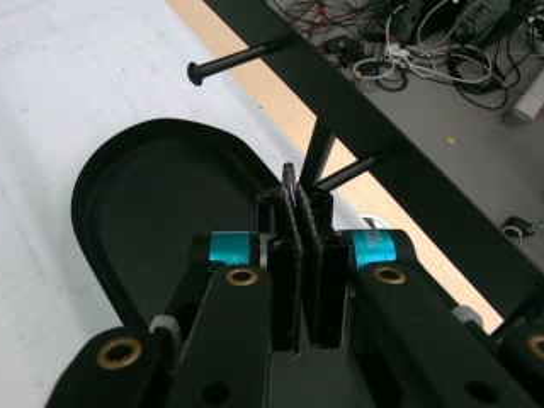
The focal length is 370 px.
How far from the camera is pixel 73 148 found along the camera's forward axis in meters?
0.33

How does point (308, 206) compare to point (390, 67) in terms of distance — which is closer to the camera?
point (308, 206)

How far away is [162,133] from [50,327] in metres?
0.18

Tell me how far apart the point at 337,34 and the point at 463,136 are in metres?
0.64

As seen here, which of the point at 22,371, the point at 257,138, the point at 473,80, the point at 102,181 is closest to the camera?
the point at 22,371

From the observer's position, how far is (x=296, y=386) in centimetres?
26.5

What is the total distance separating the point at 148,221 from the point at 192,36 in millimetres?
236

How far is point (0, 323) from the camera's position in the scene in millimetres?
257

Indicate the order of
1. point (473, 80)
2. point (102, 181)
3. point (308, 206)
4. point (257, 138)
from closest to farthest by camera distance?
point (308, 206), point (102, 181), point (257, 138), point (473, 80)

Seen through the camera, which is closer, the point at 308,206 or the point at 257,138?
the point at 308,206

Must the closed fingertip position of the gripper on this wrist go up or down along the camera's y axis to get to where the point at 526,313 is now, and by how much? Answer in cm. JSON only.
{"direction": "down", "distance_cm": 2.6}

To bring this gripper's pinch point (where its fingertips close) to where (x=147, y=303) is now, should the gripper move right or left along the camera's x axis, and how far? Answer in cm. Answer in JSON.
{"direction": "left", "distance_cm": 9.9}

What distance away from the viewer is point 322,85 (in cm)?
14.9

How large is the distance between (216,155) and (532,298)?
0.27 m

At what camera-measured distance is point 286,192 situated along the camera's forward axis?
117mm

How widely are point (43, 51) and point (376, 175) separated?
15.69 inches

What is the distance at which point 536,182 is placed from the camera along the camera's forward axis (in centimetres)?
132.2

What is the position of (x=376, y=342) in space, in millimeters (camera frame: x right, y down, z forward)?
(20, 26, 70)

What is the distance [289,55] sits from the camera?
0.509 feet

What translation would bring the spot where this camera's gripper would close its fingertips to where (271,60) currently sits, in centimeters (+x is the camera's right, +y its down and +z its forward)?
(-0.4, -7.3, 5.3)

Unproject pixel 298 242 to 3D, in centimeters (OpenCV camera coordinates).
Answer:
(0.6, 0.9, 8.9)

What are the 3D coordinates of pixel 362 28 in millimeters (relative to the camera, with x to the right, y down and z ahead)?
(373, -726, 1538)

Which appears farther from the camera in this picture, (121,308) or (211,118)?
(211,118)

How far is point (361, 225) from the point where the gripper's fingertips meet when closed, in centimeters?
24.2

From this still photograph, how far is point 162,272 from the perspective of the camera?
28.9cm

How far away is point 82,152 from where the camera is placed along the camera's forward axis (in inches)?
13.02

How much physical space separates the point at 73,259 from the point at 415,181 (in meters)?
0.26
